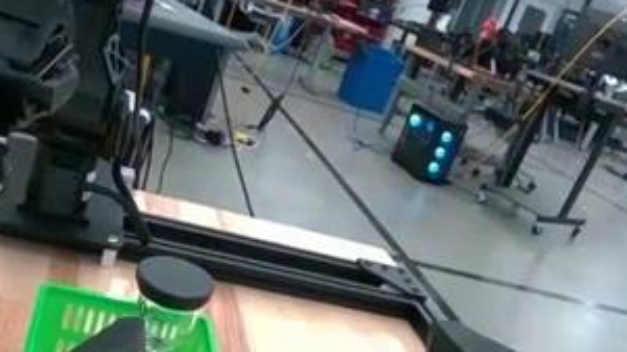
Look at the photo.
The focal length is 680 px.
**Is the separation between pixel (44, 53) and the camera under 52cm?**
Yes

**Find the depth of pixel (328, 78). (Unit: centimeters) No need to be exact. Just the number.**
578

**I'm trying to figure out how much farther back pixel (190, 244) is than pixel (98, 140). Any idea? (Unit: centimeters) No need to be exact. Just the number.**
10

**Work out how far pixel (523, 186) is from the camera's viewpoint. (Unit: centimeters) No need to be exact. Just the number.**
526

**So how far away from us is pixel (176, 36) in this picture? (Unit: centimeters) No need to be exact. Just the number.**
114

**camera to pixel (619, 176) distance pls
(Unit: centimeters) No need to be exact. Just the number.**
619

